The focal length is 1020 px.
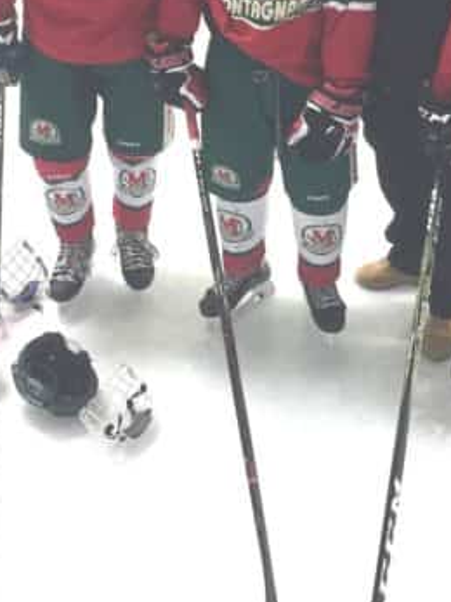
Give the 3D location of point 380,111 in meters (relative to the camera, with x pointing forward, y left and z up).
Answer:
(1.91, -0.30, 0.36)

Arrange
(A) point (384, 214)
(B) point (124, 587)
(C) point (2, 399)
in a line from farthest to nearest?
(A) point (384, 214) > (C) point (2, 399) > (B) point (124, 587)

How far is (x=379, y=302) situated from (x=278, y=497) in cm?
61

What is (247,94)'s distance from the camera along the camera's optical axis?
1849 millimetres

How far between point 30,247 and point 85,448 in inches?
20.1

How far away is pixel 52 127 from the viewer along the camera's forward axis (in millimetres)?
2022

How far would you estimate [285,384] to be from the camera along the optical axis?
6.59ft

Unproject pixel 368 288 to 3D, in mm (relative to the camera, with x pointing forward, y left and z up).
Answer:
(2268, -320, 28)

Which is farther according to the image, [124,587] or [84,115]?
[84,115]

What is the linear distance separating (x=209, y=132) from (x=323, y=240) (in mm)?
312

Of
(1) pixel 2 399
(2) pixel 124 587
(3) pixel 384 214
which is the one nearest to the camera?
(2) pixel 124 587

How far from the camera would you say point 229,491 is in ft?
5.87

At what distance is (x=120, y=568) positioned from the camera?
65.6 inches

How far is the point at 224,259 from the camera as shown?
2.15m

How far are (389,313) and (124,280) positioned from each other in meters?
0.59

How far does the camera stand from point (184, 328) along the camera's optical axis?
215 centimetres

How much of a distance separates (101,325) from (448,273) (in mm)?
728

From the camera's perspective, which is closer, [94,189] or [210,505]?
[210,505]

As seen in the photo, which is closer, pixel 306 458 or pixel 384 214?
pixel 306 458

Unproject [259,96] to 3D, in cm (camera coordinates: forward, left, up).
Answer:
(184, -6, 38)

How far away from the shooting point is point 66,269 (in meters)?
2.23

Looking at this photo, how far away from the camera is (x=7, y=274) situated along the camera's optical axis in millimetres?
2142

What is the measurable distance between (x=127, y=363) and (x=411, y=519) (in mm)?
647
